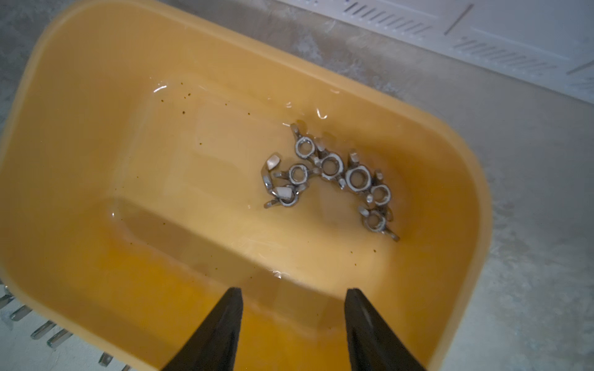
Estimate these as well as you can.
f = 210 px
[request] How far forward along the gripper's pointing direction does the shallow yellow-orange plastic storage box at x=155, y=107 sit relative to the gripper's fingertips? Give it in inches.
[reply] Around 4.6 in forward.
[request] Do I correct left or right to get aligned with the shallow yellow-orange plastic storage box?
[reply] Left, no doubt.
